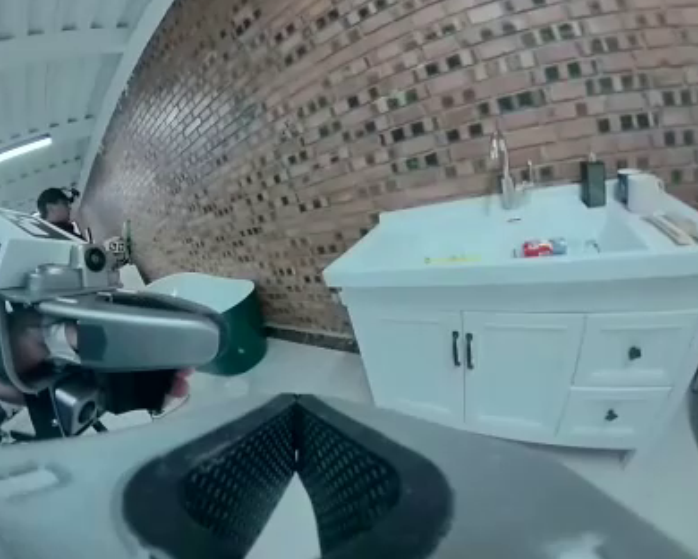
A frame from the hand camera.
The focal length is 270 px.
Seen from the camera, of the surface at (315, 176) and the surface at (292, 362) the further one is the surface at (292, 362).
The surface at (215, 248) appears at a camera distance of 1.85 m.
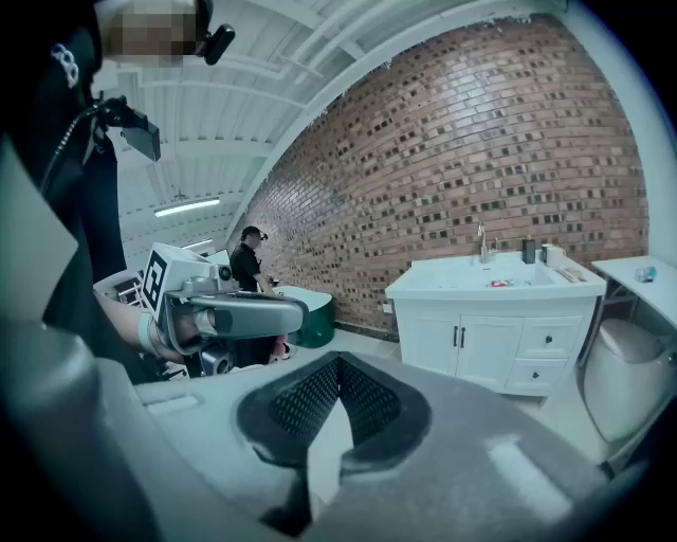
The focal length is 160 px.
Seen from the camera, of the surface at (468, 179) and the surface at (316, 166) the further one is the surface at (316, 166).
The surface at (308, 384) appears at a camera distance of 0.08 m.
